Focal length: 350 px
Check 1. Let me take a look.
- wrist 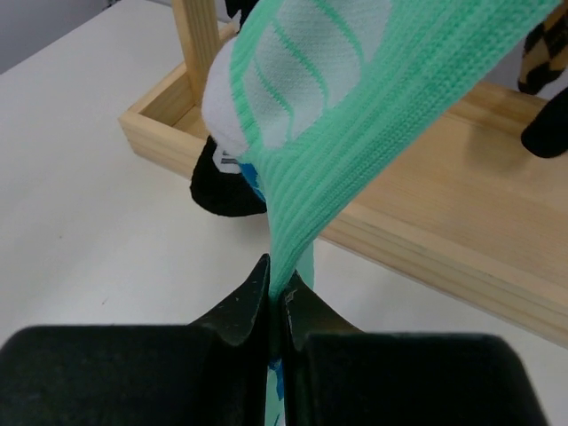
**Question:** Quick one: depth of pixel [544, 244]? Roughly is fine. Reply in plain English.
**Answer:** The distance from the camera to pixel [544, 244] is 32 cm.

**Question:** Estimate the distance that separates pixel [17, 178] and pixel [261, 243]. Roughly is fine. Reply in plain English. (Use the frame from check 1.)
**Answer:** A straight line from pixel [17, 178] to pixel [261, 243] would be 27 cm long.

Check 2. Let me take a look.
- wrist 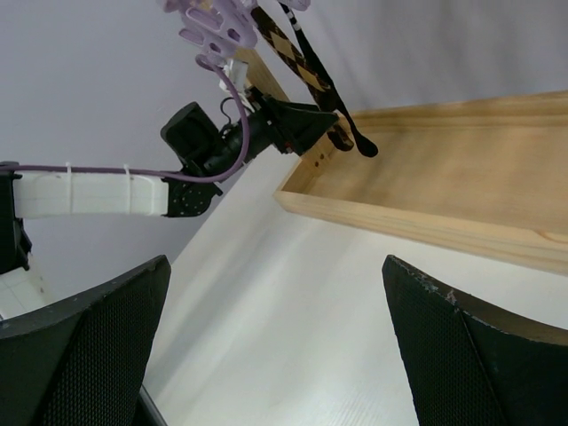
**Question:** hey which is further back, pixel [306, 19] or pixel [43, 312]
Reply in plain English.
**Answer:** Looking at pixel [306, 19] and pixel [43, 312], the one further back is pixel [306, 19].

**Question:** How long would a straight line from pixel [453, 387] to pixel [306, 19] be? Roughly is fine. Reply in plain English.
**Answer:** The straight-line distance between pixel [453, 387] and pixel [306, 19] is 75 cm.

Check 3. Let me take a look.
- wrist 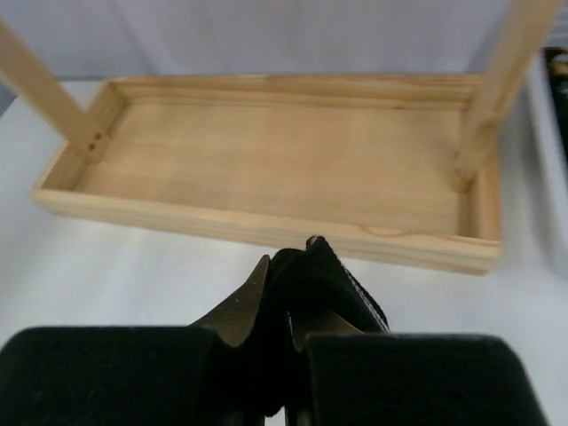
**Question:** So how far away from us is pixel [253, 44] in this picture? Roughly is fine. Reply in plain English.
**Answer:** The distance from the camera to pixel [253, 44] is 55 cm.

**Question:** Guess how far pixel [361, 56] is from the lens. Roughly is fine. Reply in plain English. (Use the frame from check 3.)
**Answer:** The depth of pixel [361, 56] is 52 cm.

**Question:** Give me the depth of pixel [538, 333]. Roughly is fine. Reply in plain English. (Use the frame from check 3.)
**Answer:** Pixel [538, 333] appears at a camera distance of 31 cm.

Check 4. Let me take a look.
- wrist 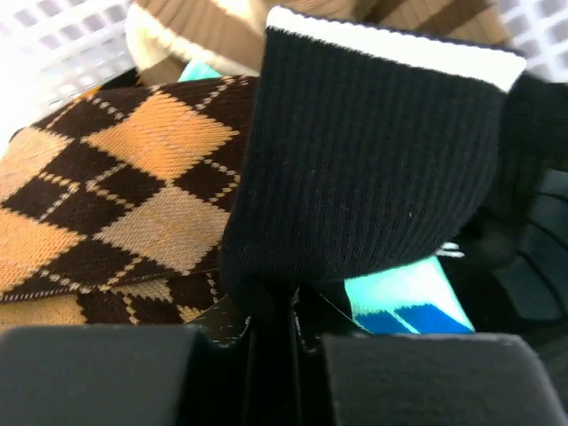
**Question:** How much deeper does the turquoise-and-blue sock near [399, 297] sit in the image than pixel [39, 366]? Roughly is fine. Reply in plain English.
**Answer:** The distance from the camera to the turquoise-and-blue sock near [399, 297] exceeds that to pixel [39, 366] by 8 cm.

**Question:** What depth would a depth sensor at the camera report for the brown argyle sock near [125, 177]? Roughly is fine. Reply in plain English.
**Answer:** By my estimate, the brown argyle sock near [125, 177] is 13 cm from the camera.

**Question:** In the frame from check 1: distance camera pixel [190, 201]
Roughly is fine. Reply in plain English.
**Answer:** Looking through the camera, pixel [190, 201] is about 35 cm away.

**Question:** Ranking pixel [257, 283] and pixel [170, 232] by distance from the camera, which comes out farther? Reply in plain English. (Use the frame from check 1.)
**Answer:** For pixel [257, 283] versus pixel [170, 232], the deeper object is pixel [170, 232].

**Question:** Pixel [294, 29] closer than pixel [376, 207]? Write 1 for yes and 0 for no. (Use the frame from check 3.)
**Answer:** 0

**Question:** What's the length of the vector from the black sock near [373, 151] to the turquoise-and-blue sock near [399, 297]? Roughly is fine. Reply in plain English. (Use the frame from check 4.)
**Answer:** A string stretched from the black sock near [373, 151] to the turquoise-and-blue sock near [399, 297] would measure 5 cm.

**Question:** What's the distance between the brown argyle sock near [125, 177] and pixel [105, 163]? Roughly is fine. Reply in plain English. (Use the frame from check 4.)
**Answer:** The Euclidean distance from the brown argyle sock near [125, 177] to pixel [105, 163] measures 1 cm.

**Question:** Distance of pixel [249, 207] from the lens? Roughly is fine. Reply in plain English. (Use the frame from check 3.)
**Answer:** The camera's distance to pixel [249, 207] comes out to 44 cm.

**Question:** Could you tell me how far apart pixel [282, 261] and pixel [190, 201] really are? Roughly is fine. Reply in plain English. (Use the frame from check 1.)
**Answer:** As the crow flies, pixel [282, 261] to pixel [190, 201] is 26 cm.

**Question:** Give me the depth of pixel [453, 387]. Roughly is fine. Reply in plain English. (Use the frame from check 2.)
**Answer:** In camera coordinates, pixel [453, 387] has a depth of 9 cm.

